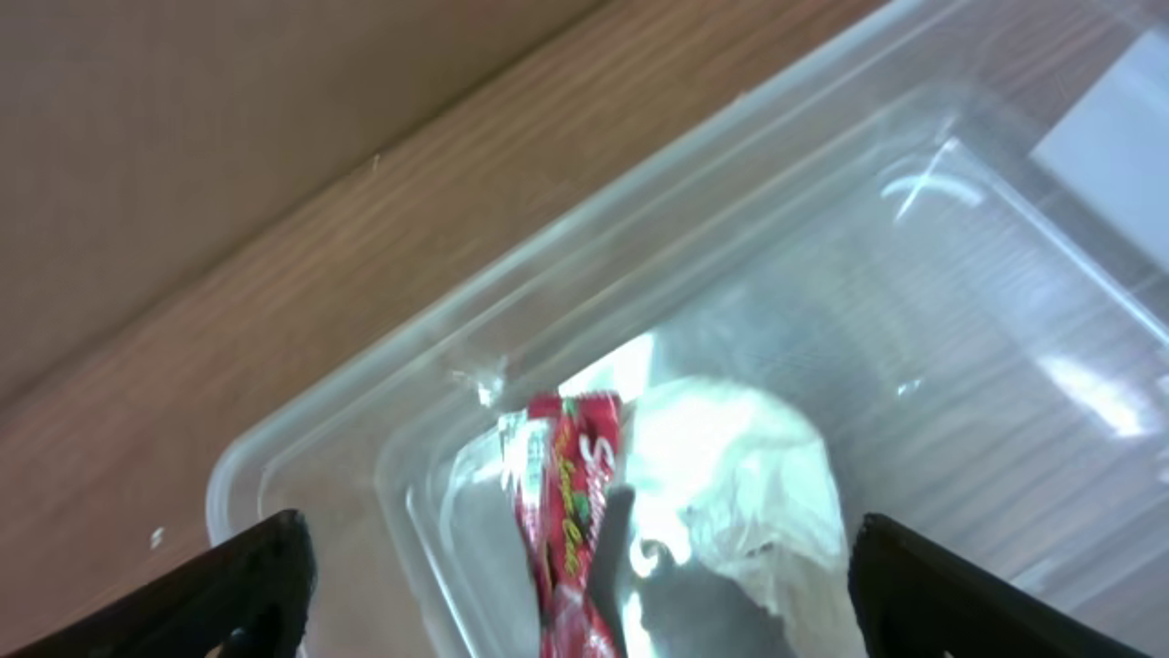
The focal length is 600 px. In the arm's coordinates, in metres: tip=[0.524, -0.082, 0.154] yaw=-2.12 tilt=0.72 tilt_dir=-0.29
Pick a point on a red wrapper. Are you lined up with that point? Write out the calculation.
Red wrapper: at (567, 437)
Going straight down, the gripper lands at: (657, 510)
Offset right in the image ≈ -0.027 m
Offset up in the image ≈ 0.025 m
Image right, in the arm's axes = (cos(yaw), sin(yaw)) = (cos(-2.12), sin(-2.12)) = (-0.522, -0.853)
Image up, in the arm's axes = (-sin(yaw), cos(yaw)) = (0.853, -0.522)
Move = offset right × image right + offset up × image up = -0.027 × (-0.522, -0.853) + 0.025 × (0.853, -0.522) = (0.035, 0.010) m
Target = tip + move = (0.524, -0.082) + (0.035, 0.010) = (0.559, -0.072) m
Length of the move = √(0.035² + 0.010²) = 0.036 m
Lined up (within 0.02 m)? 0.036 ≥ 0.02, so no
